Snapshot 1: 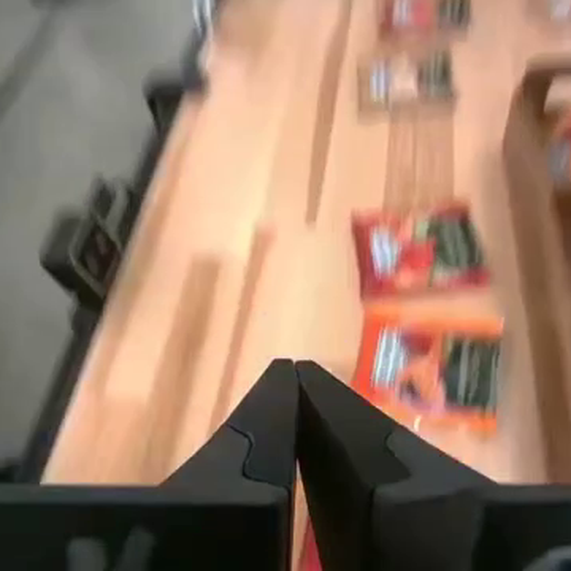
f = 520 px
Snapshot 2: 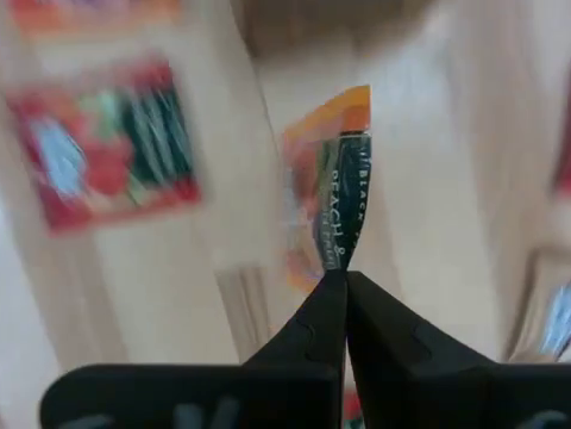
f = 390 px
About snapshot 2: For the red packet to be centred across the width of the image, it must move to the right.
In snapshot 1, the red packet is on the right.
